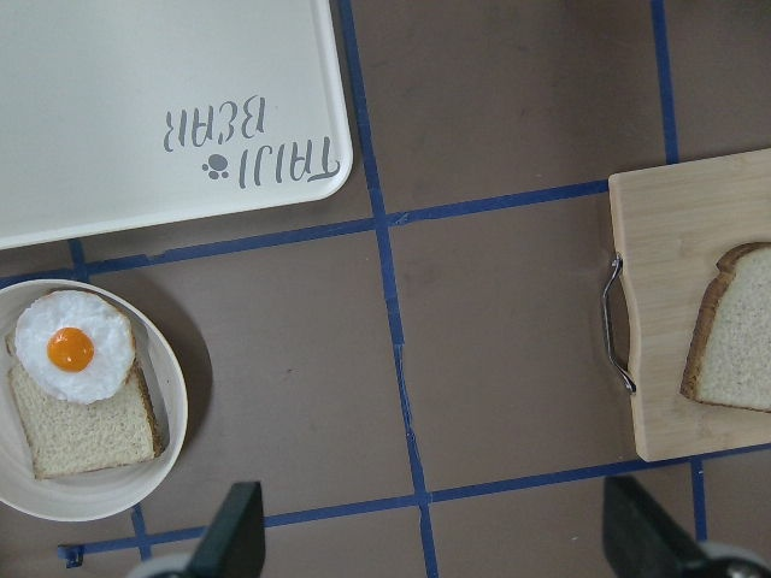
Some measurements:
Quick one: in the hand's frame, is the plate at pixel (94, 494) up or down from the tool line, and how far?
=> Around 13.9 centimetres down, I think.
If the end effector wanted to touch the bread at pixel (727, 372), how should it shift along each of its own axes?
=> Shift 25.5 centimetres right, 3.4 centimetres down and 27.7 centimetres forward.
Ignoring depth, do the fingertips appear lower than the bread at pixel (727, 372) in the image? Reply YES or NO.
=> YES.
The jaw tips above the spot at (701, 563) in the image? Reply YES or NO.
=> YES.
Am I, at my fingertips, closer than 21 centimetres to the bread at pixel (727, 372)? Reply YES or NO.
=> NO
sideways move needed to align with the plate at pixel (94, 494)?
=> Maybe 25.6 centimetres left.
